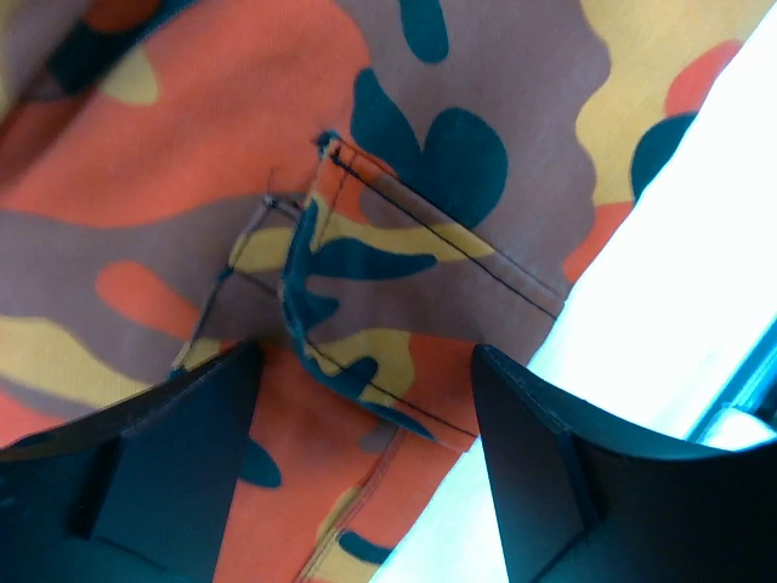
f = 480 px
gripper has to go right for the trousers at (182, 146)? no
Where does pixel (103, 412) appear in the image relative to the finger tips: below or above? Pixel (103, 412) appears below the finger tips in the image.
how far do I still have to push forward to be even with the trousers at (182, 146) Close to 0.031m.
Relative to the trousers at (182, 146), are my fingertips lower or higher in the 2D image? In the 2D image, the fingertips appear lower than the trousers at (182, 146).
